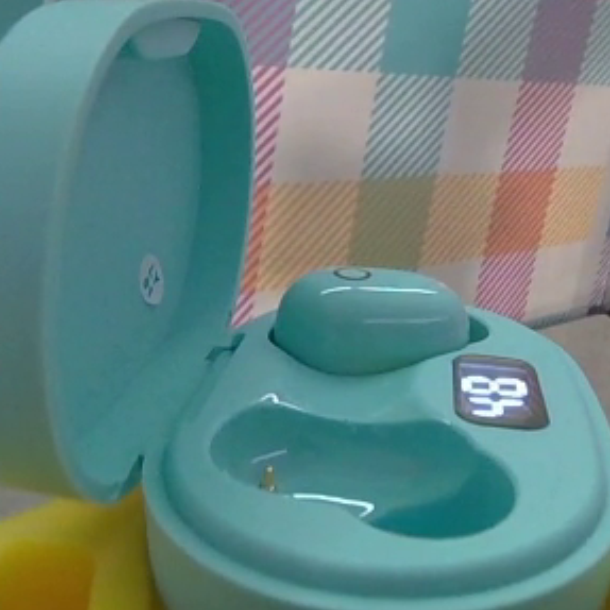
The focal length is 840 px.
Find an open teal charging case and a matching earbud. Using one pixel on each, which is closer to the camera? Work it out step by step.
Open teal charging case: at (383, 551), depth ≈ 5.3 cm
Matching earbud: at (362, 319), depth ≈ 8.3 cm
Compare the depths: 5.3 < 8.3
Closer to the camera: open teal charging case
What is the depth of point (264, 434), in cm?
7.4
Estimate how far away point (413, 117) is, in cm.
69.8
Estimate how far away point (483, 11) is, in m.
0.71
